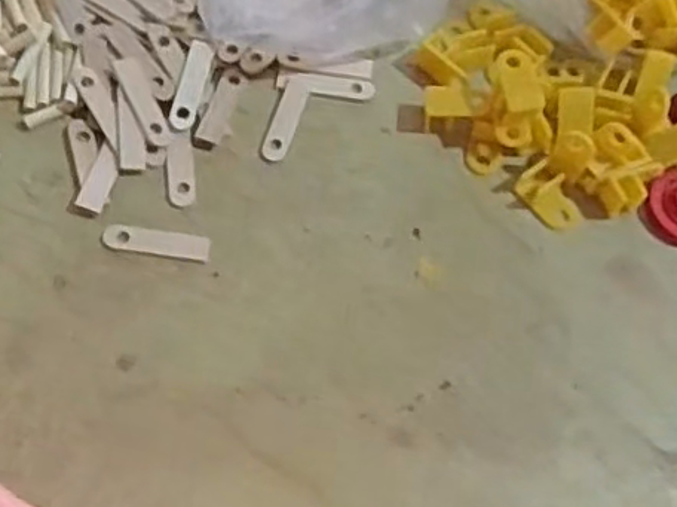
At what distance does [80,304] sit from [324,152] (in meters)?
0.110

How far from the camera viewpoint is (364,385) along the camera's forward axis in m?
0.295

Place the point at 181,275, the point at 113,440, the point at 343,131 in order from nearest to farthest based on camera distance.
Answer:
the point at 113,440 < the point at 181,275 < the point at 343,131

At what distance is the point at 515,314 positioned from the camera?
31.5 centimetres

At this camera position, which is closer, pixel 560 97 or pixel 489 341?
pixel 489 341

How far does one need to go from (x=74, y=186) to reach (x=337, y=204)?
10.0 cm

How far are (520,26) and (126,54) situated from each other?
0.163m

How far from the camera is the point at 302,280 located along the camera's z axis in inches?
12.27

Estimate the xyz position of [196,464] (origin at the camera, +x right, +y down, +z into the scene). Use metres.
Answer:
(-0.047, 0.069, 0.276)

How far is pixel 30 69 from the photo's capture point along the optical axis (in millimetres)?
335

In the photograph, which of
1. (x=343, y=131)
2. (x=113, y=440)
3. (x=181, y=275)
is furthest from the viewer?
(x=343, y=131)

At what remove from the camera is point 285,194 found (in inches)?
12.93

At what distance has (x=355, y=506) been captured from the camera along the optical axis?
0.902 ft

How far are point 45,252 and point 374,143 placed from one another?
0.437 ft

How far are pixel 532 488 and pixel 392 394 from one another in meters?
0.055

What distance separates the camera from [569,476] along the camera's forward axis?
0.947 ft

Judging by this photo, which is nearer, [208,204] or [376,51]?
[208,204]

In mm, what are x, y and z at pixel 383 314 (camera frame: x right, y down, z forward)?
(16, 22, 308)

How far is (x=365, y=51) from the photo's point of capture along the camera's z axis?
36.3 centimetres

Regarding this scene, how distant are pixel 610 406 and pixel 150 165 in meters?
0.189

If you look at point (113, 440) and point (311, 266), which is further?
point (311, 266)

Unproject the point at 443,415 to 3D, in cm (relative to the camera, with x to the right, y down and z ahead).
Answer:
(3.6, 5.5, 29.4)

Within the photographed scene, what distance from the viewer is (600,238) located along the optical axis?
0.333m
